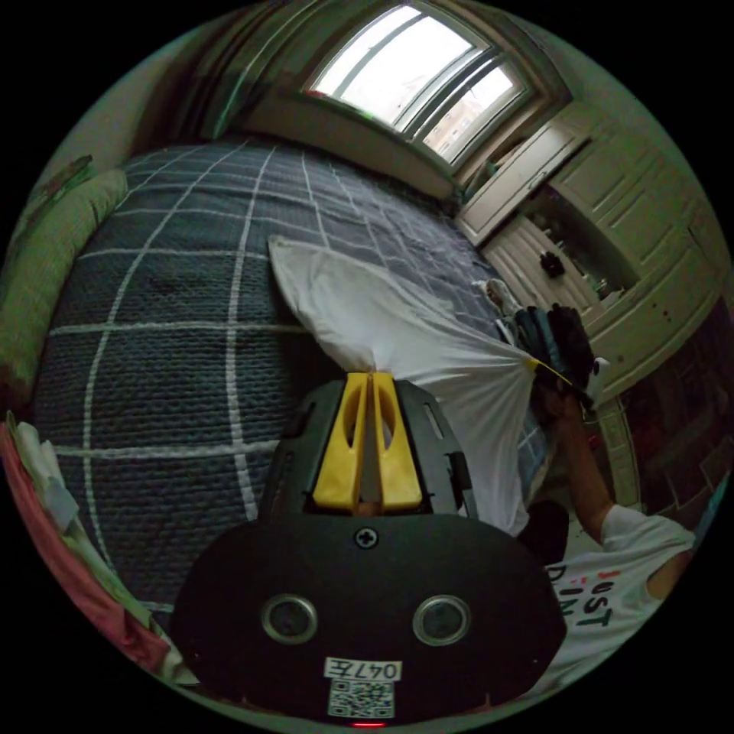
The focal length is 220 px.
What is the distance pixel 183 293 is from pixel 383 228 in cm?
83.4

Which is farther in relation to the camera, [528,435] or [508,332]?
[508,332]

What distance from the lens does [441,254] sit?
1108mm

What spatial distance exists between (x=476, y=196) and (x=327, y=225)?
6.812 feet

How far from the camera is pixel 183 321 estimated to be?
24.4 cm

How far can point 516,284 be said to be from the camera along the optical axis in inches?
58.83

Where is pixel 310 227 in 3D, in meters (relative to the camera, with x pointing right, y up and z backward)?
(-0.169, 0.415, -0.523)

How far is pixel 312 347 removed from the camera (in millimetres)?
346

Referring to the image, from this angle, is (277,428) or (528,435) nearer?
(277,428)

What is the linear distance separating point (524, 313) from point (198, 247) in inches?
48.36

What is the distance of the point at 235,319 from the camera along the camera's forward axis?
0.293m

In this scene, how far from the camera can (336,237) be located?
56.4 centimetres

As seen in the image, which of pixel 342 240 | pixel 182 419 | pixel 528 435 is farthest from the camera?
pixel 528 435

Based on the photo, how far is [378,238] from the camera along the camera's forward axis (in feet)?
2.382

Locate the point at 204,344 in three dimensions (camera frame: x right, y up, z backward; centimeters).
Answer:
(-23.4, 4.0, -25.1)

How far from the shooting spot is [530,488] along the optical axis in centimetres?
55.6

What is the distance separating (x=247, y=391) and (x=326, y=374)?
0.408 ft

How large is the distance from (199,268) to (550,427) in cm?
148.1

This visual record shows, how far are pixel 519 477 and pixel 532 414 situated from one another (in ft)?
1.371

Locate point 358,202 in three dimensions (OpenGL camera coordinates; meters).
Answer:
(-0.055, 0.819, -0.847)

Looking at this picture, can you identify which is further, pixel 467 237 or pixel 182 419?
pixel 467 237

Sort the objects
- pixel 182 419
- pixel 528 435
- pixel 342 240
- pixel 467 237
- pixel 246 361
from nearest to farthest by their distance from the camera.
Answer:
pixel 182 419 → pixel 246 361 → pixel 342 240 → pixel 528 435 → pixel 467 237

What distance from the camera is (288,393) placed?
0.952 feet
